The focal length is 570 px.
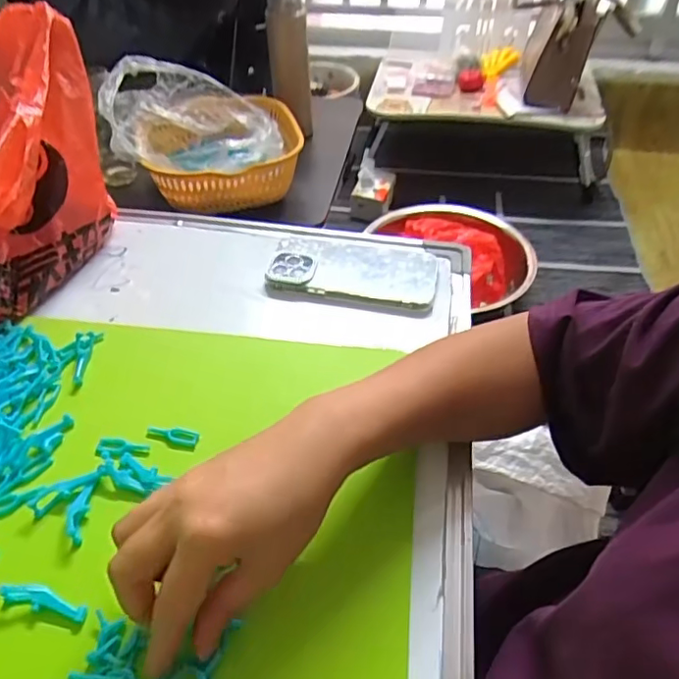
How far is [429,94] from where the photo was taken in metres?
1.41

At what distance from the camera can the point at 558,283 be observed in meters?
1.29

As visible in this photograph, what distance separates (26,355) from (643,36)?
1.65 metres

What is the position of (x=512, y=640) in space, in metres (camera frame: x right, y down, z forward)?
(0.108, 0.188, 0.356)

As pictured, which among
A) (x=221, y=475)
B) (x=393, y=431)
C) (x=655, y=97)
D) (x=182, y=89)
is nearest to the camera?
(x=221, y=475)

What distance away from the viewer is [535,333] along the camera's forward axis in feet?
1.32

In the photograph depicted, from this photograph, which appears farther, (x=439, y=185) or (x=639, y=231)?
(x=439, y=185)

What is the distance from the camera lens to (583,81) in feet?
4.90

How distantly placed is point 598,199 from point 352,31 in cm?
79.7

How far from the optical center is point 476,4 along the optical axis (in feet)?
4.79

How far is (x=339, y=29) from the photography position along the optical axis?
1.49 meters

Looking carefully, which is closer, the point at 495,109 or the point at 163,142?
the point at 163,142

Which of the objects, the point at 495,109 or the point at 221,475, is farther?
the point at 495,109

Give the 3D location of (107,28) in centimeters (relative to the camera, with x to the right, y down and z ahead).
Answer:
(-62.7, -83.9, 154.1)

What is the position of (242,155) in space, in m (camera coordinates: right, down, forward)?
(-0.124, -0.235, 0.731)

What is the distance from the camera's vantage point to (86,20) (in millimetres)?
1514

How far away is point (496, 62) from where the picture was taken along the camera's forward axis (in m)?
1.51

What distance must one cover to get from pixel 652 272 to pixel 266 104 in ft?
3.17

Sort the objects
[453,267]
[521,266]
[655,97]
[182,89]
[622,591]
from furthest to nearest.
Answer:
[655,97] > [521,266] > [182,89] > [453,267] > [622,591]

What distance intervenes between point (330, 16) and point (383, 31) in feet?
0.88

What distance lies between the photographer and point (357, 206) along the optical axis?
55.72 inches

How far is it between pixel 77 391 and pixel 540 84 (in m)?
1.43

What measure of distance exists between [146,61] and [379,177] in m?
0.73
